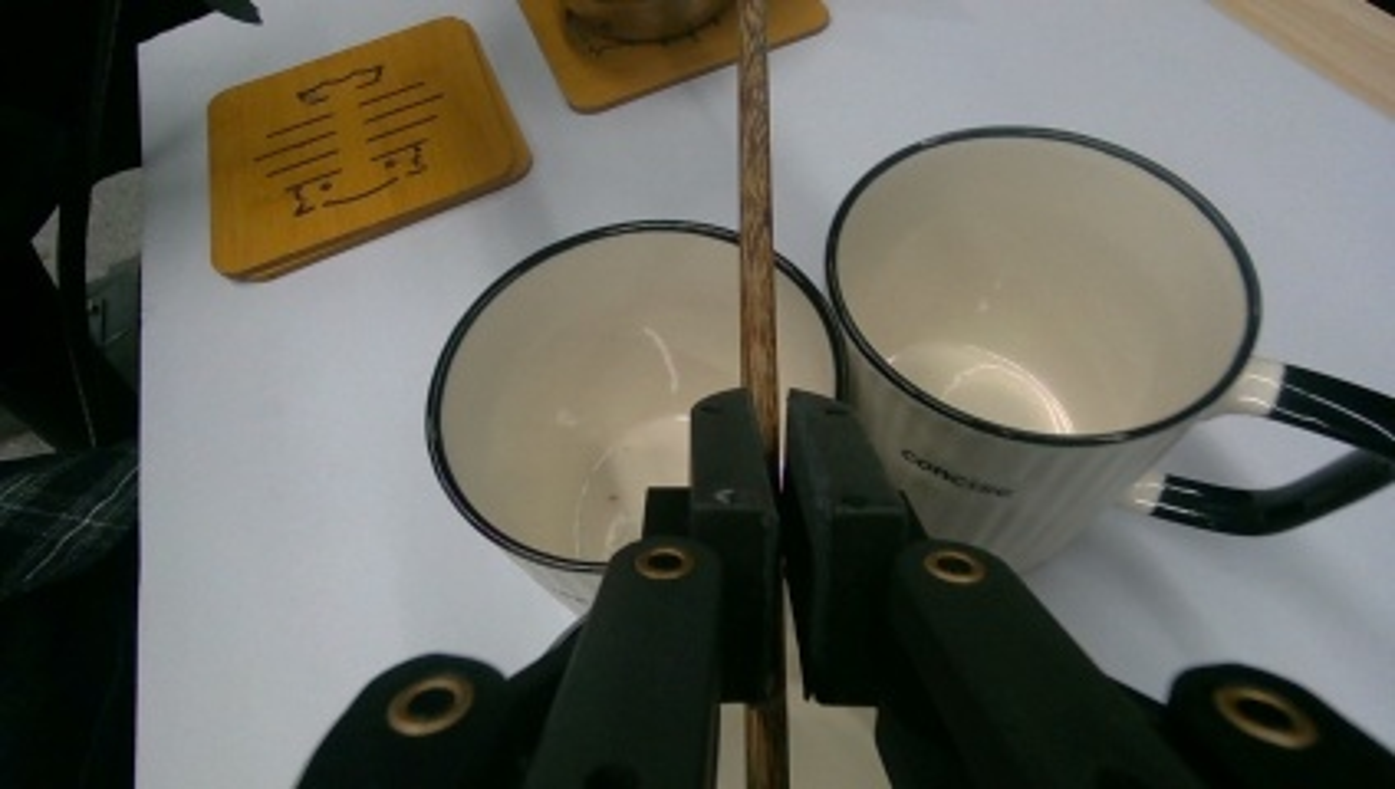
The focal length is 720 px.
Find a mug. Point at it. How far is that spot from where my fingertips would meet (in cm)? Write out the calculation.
Where the fingertips would meet: at (754, 436), depth ≈ 11.2 cm
Mug: at (1044, 287), depth ≈ 20.0 cm
Ahead = object depth - fingertip depth = 20.0 - 11.2 = 8.8 cm
Right of the fingertips ≈ 8.9 cm
Down from the fingertips ≈ -3.7 cm
Straight-line distance = √(ahead² + right² + down²) = √(8.8² + 8.9² + (-3.7)²) = 13.1 cm
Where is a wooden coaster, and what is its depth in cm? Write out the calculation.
Position in the image: (366, 139)
Edges: (210, 198), (497, 91)
Size in pixels = √((497 - 210)² + (198 - 91)²) = 306 px
Real size ≈ 14.5 cm
Depth = focal length · real size / size in pixels = 720 · 14.5 / 306 = 34.1 cm
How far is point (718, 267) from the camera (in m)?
0.17
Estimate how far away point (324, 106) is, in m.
0.36
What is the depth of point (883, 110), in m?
0.32
